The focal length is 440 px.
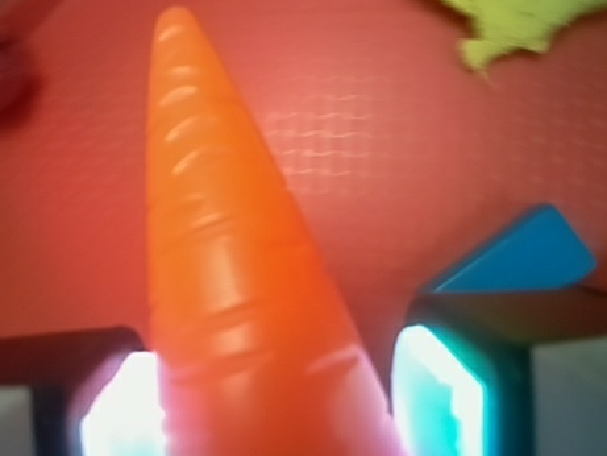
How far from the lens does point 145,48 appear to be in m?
0.214

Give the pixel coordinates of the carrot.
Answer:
(227, 278)

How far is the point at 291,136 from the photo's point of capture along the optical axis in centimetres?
20.1

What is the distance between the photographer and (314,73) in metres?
0.199

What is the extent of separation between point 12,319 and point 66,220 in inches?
2.43

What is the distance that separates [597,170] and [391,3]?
0.380ft

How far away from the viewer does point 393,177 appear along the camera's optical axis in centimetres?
19.4

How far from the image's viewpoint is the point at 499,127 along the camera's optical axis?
18.8cm

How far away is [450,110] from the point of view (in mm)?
190

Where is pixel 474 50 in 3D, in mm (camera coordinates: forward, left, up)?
(187, -75, 77)

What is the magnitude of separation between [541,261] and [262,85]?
0.472 ft

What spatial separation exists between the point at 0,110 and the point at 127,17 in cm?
8.8

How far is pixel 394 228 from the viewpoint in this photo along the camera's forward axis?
194 mm

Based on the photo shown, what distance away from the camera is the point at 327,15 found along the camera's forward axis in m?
0.198

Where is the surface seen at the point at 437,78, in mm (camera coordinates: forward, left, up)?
(191, -60, 66)
